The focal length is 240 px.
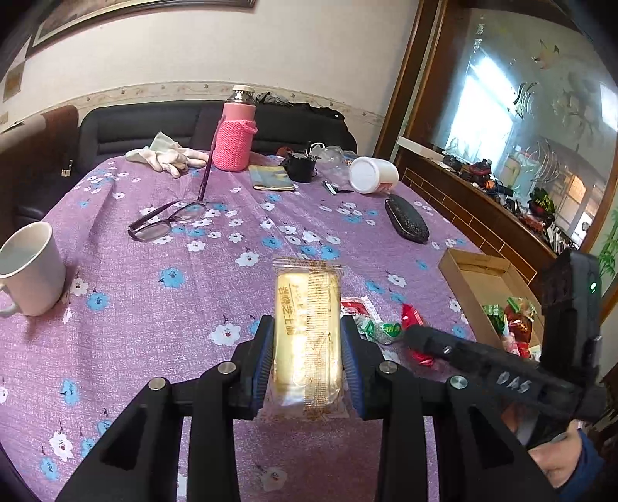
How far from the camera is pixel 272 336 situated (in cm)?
10.9

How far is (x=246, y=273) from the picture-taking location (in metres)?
0.247

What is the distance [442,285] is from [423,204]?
356 mm

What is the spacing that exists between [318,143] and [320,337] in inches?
60.15

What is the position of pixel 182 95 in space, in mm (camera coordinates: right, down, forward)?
(-800, -1054, 1100)

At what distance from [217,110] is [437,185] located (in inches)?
51.55

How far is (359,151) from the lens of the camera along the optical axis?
5.792ft

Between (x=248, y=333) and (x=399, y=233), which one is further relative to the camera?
(x=399, y=233)

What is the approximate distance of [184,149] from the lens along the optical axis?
17.68 inches

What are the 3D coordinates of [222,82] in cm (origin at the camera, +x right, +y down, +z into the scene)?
(-54.9, -115.2, 114.7)

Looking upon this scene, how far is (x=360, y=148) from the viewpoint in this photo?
175.1cm

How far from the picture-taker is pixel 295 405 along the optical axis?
96 mm

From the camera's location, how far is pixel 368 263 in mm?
313

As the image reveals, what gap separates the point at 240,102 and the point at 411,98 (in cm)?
145.4

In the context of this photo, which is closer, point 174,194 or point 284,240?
point 284,240

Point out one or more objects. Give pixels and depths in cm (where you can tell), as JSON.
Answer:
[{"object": "yellow wafer packet", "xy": [307, 332], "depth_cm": 11.1}, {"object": "black case", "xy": [406, 218], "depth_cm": 40.2}, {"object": "pink knitted bottle", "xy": [236, 131], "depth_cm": 41.4}, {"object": "purple flowered cloth", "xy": [174, 309], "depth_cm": 18.9}, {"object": "dark sofa", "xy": [155, 124], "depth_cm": 98.4}, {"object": "white mug", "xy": [31, 267]}]

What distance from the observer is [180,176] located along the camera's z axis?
0.400 meters

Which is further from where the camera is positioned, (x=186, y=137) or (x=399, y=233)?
(x=186, y=137)
